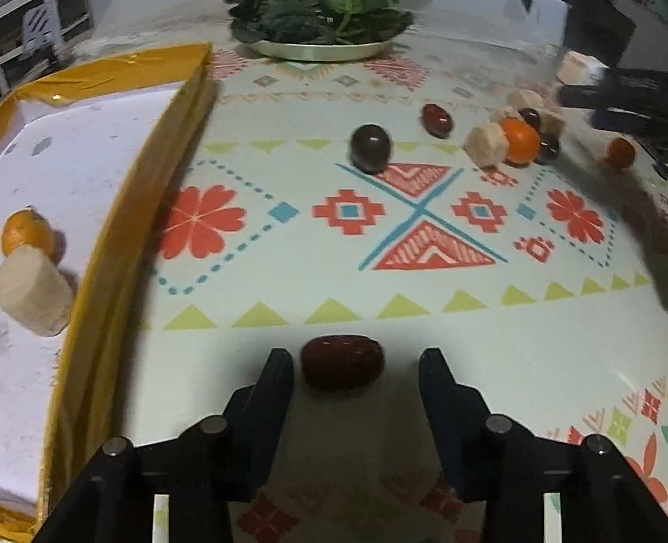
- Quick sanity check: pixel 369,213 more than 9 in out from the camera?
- no
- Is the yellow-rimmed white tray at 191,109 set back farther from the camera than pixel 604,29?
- no
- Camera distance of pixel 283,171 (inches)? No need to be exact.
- 8 in
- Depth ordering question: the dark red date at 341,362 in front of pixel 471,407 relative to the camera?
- no
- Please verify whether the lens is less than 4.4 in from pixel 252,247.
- no
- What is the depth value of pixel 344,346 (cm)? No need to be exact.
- 12 cm
